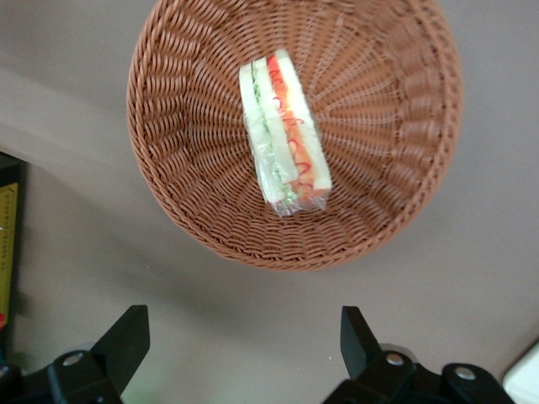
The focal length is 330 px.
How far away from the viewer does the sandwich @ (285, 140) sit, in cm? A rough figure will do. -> 25 cm
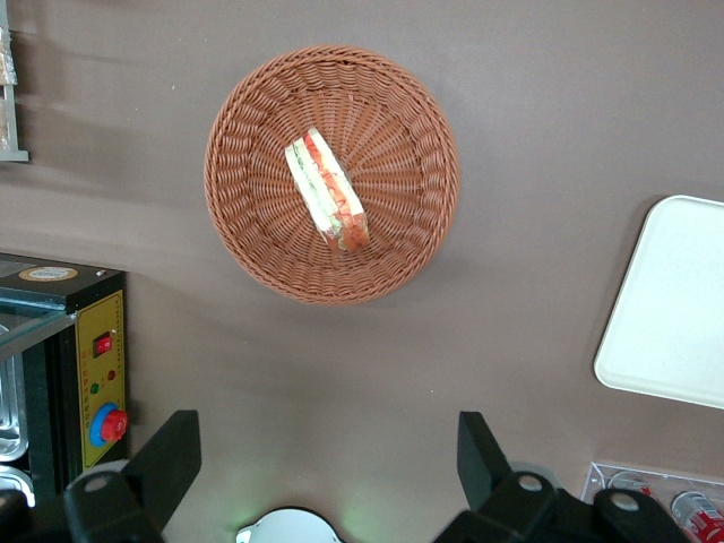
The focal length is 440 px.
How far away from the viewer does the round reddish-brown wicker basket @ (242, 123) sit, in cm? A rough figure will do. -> 51 cm
